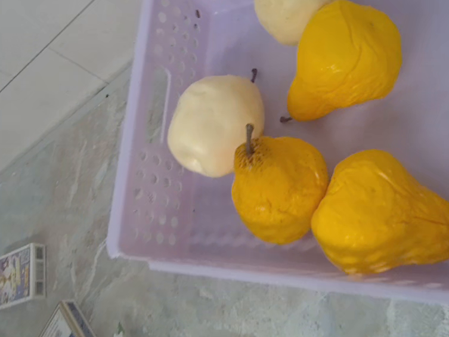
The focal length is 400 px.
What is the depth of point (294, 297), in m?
0.311
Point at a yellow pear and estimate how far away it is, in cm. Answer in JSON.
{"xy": [351, 40], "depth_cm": 25.4}
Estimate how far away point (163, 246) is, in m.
0.338
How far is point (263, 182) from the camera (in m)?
0.268
